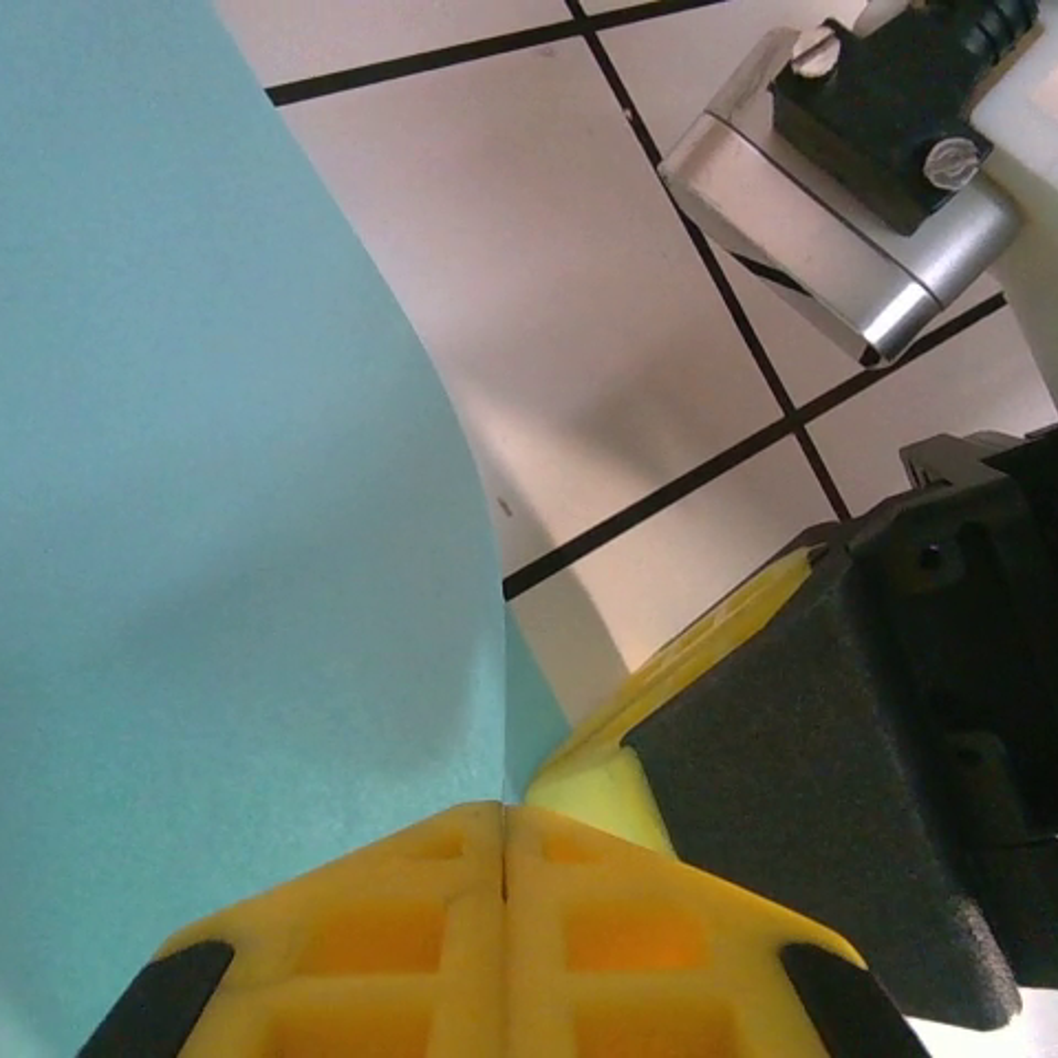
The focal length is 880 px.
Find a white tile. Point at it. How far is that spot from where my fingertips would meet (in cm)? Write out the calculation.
Where the fingertips would meet: pixel (494, 851), depth ≈ 9.4 cm
White tile: pixel (497, 186), depth ≈ 17.5 cm
Ahead = object depth - fingertip depth = 17.5 - 9.4 = 8.1 cm
Right of the fingertips ≈ 0.2 cm
Down from the fingertips ≈ -10.4 cm
Total distance = sqrt(ahead^2 + right^2 + down^2) = sqrt(8.1^2 + 0.2^2 + (-10.4)^2) = 13.2 cm
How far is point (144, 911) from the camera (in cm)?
12.6
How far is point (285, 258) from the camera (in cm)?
15.4
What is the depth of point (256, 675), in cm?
13.8
